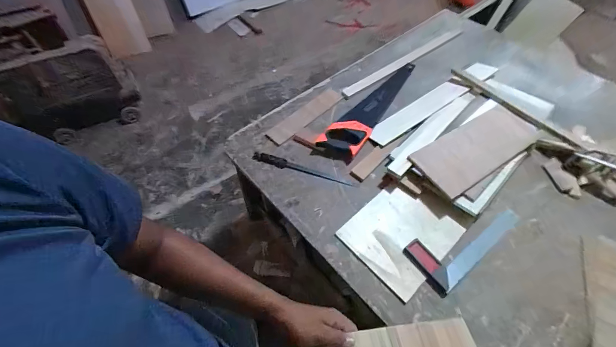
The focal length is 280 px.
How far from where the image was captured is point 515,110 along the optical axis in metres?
0.90

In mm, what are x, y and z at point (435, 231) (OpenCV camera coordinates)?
(317, 144, 705)

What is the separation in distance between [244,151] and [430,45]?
90.2 centimetres

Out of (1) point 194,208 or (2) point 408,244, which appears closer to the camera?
(2) point 408,244

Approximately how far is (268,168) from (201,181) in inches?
48.40

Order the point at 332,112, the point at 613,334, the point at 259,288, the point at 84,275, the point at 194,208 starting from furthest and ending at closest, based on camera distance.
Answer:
the point at 194,208, the point at 332,112, the point at 613,334, the point at 259,288, the point at 84,275

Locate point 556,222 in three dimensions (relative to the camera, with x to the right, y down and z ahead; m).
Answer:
(0.641, 0.127, 0.731)

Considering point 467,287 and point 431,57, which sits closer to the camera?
point 467,287

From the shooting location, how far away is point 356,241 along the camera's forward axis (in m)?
0.69

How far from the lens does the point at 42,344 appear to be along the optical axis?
0.924ft

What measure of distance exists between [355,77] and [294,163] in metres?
0.49

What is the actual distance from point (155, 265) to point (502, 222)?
0.78 m

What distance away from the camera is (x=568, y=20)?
4.763 ft

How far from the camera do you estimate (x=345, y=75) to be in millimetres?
1089

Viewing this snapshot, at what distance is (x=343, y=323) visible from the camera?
48.4cm

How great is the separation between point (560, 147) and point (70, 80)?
282.9 cm

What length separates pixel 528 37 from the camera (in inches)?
61.60

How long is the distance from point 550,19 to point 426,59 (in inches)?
36.47

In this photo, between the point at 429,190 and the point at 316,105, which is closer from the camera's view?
the point at 429,190

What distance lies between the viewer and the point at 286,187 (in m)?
0.79

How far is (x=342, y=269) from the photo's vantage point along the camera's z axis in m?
0.66

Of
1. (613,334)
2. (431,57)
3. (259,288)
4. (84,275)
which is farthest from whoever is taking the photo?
(431,57)

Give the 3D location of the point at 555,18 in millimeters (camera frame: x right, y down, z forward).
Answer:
(1280, -801, 1465)
